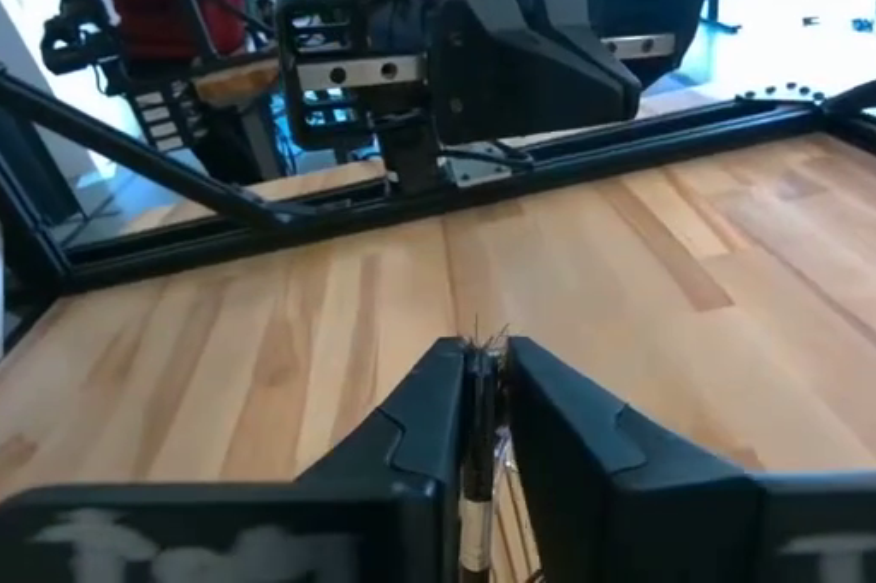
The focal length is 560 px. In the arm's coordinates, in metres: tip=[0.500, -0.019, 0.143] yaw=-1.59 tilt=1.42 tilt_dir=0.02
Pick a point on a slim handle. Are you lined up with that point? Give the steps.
Slim handle: pixel (488, 394)
Going straight down, the gripper lands: below the image
Error right in the image ~ -0.001 m
Error up in the image ~ -0.012 m (measured in the arm's xy plane; from this camera angle, the point appears above the landing spot)
Image right, in the arm's axes = (cos(yaw), sin(yaw)) = (cos(-1.59), sin(-1.59)) = (-0.019, -1.000)
Image up, in the arm's axes = (-sin(yaw), cos(yaw)) = (1.000, -0.019)
Move = error right * image right + error up * image up = -0.001 * (-0.019, -1.000) + (-0.012) * (1.000, -0.019) = (-0.012, 0.001) m
New position = tip + move = (0.500, -0.019) + (-0.012, 0.001) = (0.488, -0.018) m
Length of the move = sqrt((-0.012)**2 + 0.001**2) = 0.012 m
Lined up (within 0.02 m)? 0.012 < 0.02, so yes
